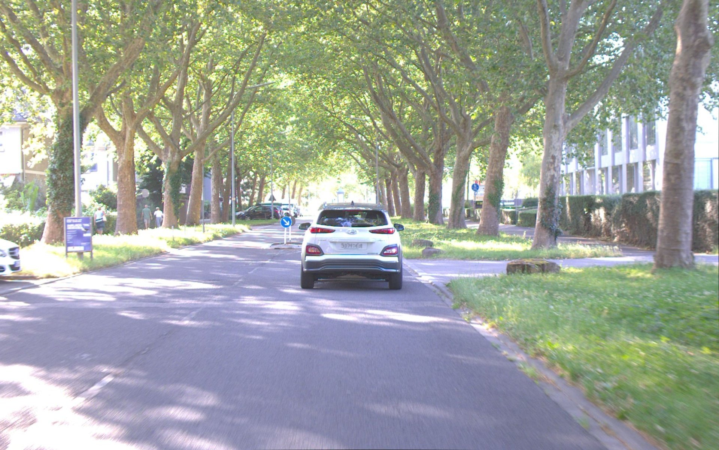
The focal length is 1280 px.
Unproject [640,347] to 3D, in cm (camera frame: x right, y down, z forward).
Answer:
(270, 121, 1225)

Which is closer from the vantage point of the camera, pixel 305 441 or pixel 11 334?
pixel 305 441

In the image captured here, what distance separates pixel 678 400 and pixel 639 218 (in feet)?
131

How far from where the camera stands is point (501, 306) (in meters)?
17.6

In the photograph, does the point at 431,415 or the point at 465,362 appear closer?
the point at 431,415

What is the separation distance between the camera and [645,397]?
937 cm

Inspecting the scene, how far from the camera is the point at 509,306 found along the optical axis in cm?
1735

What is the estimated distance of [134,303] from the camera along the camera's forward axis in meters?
19.9

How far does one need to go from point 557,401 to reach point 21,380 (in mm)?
4642

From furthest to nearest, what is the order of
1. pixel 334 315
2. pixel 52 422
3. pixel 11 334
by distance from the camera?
1. pixel 334 315
2. pixel 11 334
3. pixel 52 422

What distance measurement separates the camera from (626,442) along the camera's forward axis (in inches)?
335

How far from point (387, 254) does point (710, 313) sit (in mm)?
7648

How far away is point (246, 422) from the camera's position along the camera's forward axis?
8.96 metres

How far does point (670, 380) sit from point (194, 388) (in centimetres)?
386

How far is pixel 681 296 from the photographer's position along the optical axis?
61.5 feet

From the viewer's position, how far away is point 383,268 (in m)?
21.7

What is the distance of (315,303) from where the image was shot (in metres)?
19.7

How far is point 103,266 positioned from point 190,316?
45.9ft

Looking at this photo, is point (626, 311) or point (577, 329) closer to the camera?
point (577, 329)

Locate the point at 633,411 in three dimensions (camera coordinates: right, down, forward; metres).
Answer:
(1.97, 1.35, 9.11)

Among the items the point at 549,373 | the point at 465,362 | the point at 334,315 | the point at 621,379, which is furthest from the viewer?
the point at 334,315

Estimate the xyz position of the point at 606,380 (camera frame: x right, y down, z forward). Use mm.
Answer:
(2004, 1277, 10292)

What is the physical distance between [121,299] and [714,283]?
9.40 metres
